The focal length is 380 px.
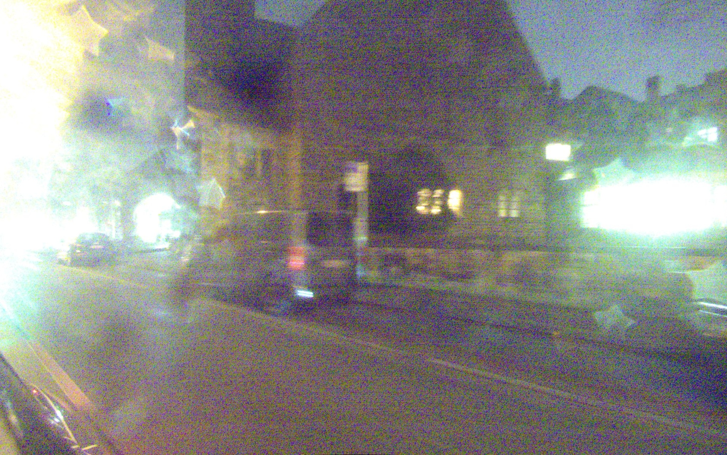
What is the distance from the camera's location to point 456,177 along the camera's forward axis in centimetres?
2150

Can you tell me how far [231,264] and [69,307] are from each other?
350cm

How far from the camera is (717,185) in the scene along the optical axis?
2102cm

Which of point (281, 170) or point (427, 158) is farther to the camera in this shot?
point (281, 170)

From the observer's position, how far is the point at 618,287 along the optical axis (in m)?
6.45

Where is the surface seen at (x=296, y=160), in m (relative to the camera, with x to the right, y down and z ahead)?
(-3.05, -3.15, 18.67)

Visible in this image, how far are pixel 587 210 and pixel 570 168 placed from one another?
12.8 feet

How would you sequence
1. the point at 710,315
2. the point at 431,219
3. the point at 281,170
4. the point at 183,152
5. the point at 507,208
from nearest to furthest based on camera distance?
the point at 710,315, the point at 431,219, the point at 281,170, the point at 507,208, the point at 183,152

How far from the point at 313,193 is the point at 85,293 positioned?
1044cm

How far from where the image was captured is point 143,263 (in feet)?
61.0

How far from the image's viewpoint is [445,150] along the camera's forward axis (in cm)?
2134

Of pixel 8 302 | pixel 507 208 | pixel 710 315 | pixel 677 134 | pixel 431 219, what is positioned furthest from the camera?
pixel 677 134

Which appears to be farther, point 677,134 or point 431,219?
point 677,134

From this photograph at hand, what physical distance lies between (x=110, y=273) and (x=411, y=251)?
12.0 m

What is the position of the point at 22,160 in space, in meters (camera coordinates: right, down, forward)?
(-66.35, -12.63, 74.65)

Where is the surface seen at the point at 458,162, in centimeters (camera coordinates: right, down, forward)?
(579, -353, 2169)

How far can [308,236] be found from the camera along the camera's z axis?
21.4 ft

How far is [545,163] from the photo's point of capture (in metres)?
24.5

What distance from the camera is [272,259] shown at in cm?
645

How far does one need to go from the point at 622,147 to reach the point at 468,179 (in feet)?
43.7

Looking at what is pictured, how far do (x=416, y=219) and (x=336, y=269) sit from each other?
1083 centimetres

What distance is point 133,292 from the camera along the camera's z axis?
939 centimetres

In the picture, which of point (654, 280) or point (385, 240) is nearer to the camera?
point (654, 280)
